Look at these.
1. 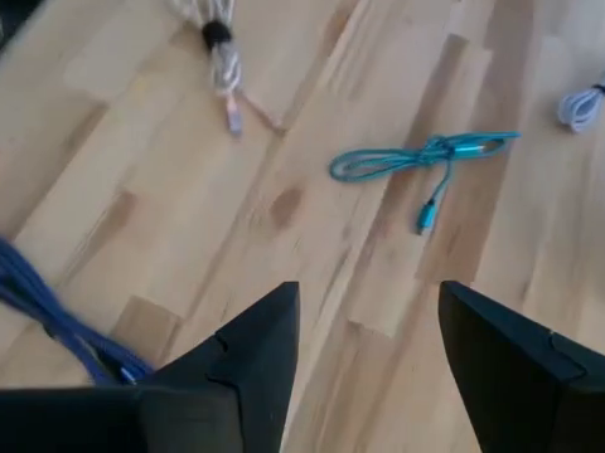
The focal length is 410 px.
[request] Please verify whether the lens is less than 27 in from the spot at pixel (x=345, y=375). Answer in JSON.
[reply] {"answer": true}
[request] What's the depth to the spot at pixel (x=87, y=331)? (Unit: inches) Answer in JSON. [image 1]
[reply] {"answer_in": 10.5}
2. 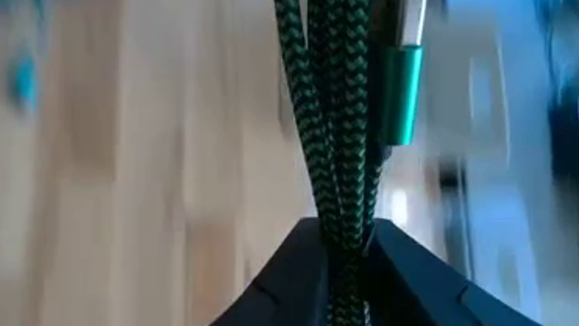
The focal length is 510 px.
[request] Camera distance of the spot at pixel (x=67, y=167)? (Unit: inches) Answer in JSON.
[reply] {"answer_in": 10.8}
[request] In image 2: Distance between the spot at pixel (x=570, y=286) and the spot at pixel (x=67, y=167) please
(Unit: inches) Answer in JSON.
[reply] {"answer_in": 116.3}
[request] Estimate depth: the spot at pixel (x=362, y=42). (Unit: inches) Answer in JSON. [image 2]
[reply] {"answer_in": 3.2}
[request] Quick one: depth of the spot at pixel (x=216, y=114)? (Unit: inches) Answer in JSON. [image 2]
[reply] {"answer_in": 13.5}
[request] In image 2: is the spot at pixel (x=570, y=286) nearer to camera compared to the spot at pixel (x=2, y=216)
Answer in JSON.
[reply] {"answer": false}
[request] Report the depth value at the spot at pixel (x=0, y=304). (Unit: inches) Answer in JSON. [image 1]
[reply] {"answer_in": 11.0}
